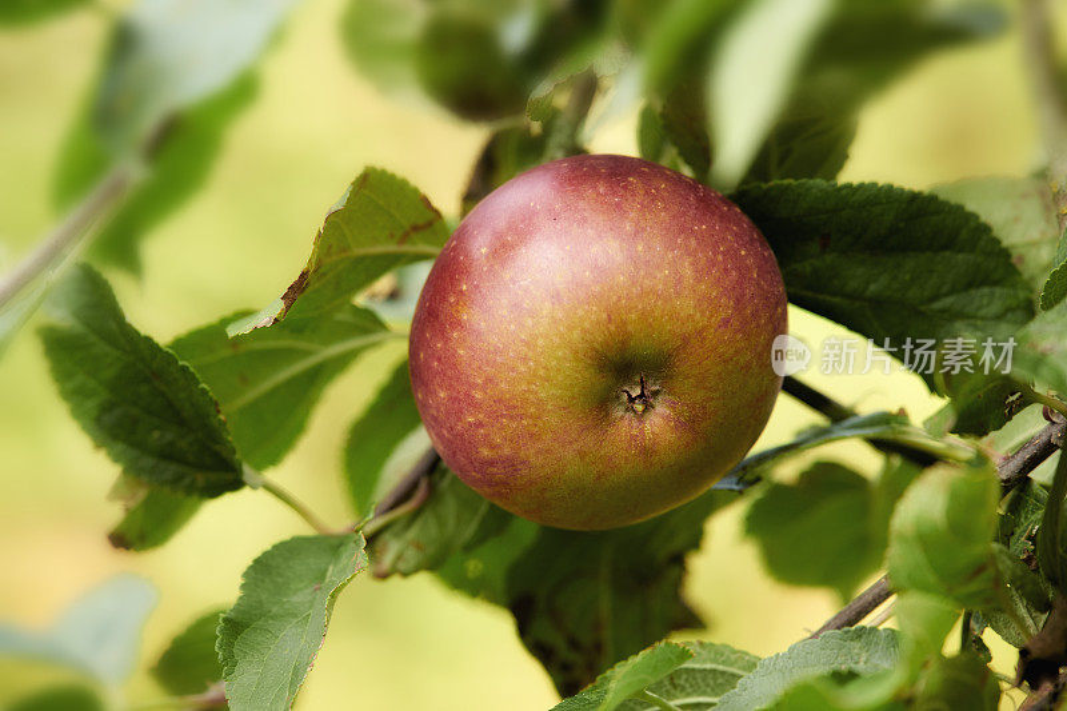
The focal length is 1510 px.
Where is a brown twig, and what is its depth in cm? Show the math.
Position in the image: (847, 412)
Opposite edges: (782, 380), (931, 464)
Size in the image = sqrt((931 - 782)**2 + (464 - 380)**2) = 171 px
Real size ~ 3.6 cm
Depth = focal length * real size / size in the image = 1510 * 3.6 / 171 = 31.8 cm
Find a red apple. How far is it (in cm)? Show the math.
Position in the image: (598, 342)
Opposite edges: (456, 472), (739, 211)
Size in the image = sqrt((739 - 456)**2 + (472 - 211)**2) = 385 px
Real size ~ 7.1 cm
Depth = focal length * real size / size in the image = 1510 * 7.1 / 385 = 27.8 cm
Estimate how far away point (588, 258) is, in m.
0.271
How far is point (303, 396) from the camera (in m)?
0.349
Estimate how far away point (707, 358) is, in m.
0.275
